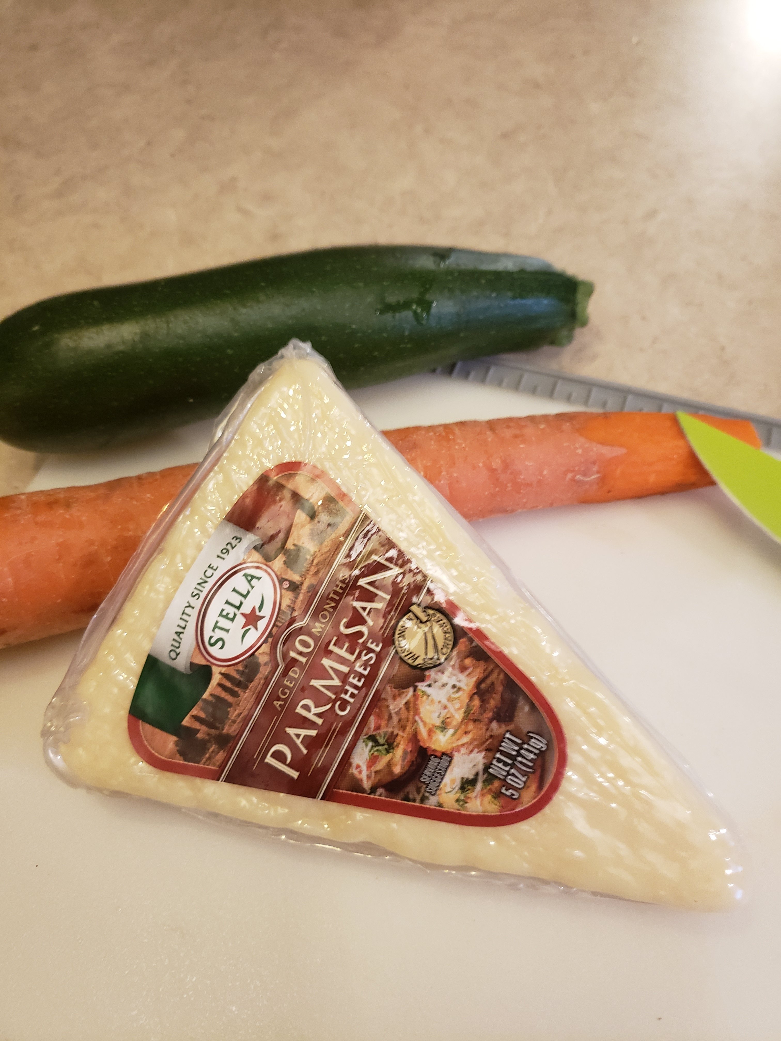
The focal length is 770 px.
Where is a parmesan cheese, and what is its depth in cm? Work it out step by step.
Position in the image: (604, 740)
Edges: (167, 537), (739, 891)
Size in the image = √((739 - 167)² + (891 - 537)²) = 673 px
Real size ≈ 11.8 cm
Depth = focal length · real size / size in the image = 770 · 11.8 / 673 = 13.5 cm
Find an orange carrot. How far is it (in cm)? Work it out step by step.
Position in the image: (557, 459)
Edges: (410, 462), (757, 447)
Size in the image = √((757 - 410)² + (462 - 447)²) = 347 px
Real size ≈ 8.1 cm
Depth = focal length · real size / size in the image = 770 · 8.1 / 347 = 18.0 cm
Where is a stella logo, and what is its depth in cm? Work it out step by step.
Position in the image: (237, 613)
Edges: (210, 663), (266, 564)
Size in the image = √((266 - 210)² + (663 - 564)²) = 114 px
Real size ≈ 1.9 cm
Depth = focal length · real size / size in the image = 770 · 1.9 / 114 = 12.8 cm
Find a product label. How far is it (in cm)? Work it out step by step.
Position in the image: (337, 671)
Edges: (178, 590), (559, 781)
Size in the image = √((559 - 178)² + (781 - 590)²) = 426 px
Real size ≈ 7.4 cm
Depth = focal length · real size / size in the image = 770 · 7.4 / 426 = 13.4 cm
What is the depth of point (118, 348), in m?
0.17
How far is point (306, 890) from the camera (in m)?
0.14
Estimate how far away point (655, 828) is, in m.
0.13
